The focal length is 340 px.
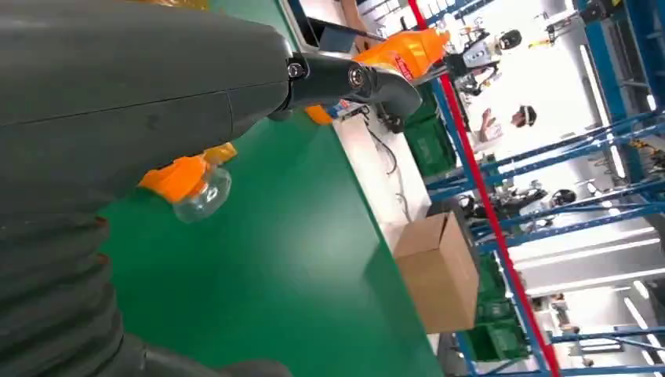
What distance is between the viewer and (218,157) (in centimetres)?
41.4

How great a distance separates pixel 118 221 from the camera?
11.70 inches

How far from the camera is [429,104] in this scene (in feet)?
7.584

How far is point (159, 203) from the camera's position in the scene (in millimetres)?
337
